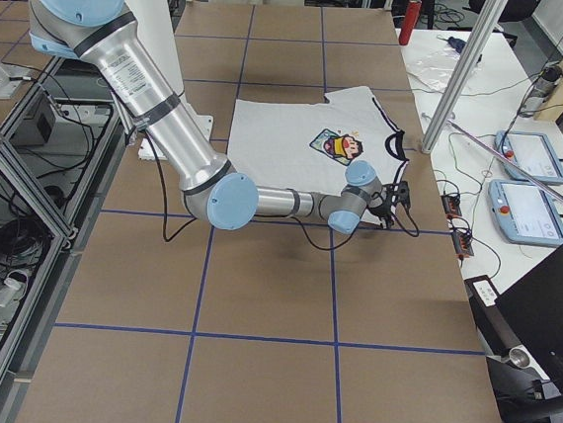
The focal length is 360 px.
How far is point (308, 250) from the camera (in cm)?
118.4
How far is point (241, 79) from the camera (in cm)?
172.9
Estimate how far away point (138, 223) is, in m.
1.241
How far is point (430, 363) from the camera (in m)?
0.980
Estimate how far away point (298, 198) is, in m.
1.021
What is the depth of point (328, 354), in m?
0.991
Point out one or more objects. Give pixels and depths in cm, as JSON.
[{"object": "black laptop", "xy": [533, 323], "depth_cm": 90.9}, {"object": "folded dark plaid umbrella", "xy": [452, 42], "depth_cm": 208.7}, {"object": "aluminium frame post", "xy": [488, 17], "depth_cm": 101.8}, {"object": "red cylinder bottle", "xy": [412, 15], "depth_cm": 198.7}, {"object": "metal reacher grabber tool", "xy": [513, 164], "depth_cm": 148.9}, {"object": "white paper in plastic sleeve", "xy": [436, 64], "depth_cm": 197.6}]
